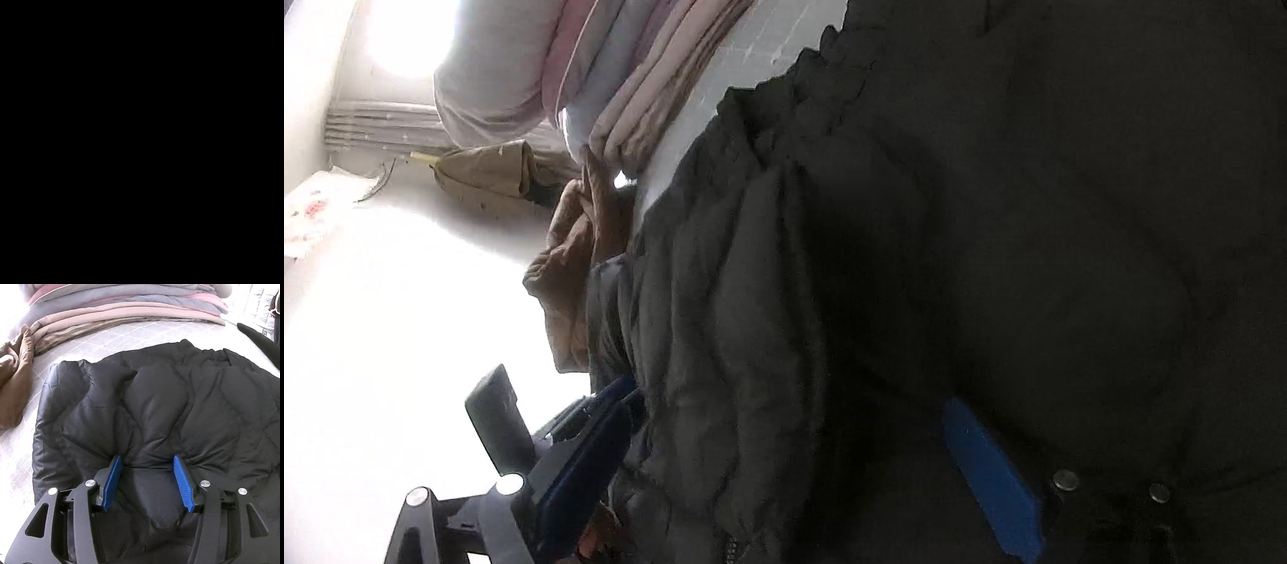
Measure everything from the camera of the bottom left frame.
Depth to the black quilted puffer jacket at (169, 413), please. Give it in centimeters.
Looks like 13 cm.

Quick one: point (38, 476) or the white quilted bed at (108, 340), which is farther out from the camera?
My answer is the white quilted bed at (108, 340).

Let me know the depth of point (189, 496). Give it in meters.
I'd say 0.07 m.

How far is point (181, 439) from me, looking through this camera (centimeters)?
Depth: 13 cm.

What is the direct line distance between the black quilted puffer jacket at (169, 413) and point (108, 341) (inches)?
That's roughly 11 in.

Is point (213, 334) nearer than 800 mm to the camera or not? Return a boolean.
True

